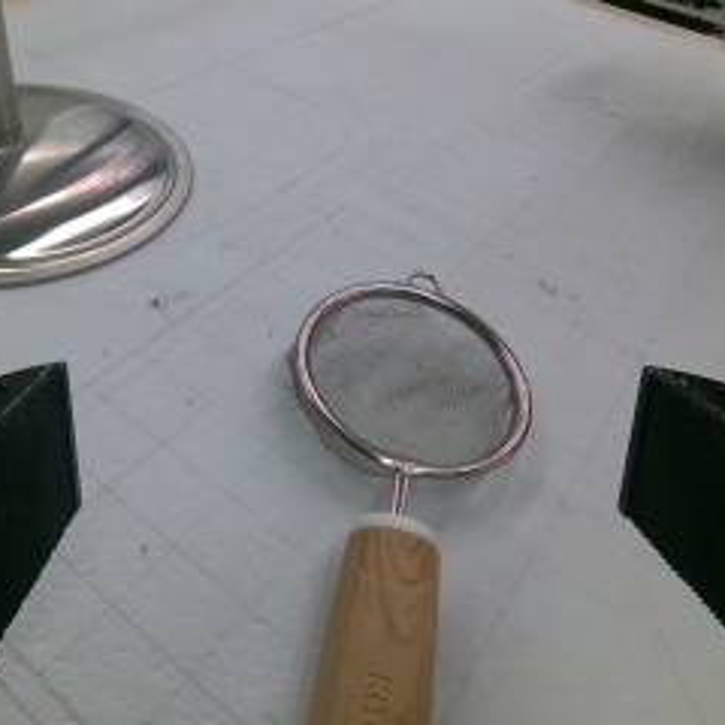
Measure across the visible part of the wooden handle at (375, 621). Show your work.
Real size ~ 2.2 cm
Opposite edges: (330, 617), (435, 627)
Size in pixels = sqrt((435 - 330)**2 + (627 - 617)**2) = 105 px
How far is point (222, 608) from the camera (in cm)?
14.8
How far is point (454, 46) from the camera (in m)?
0.421
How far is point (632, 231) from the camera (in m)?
0.286
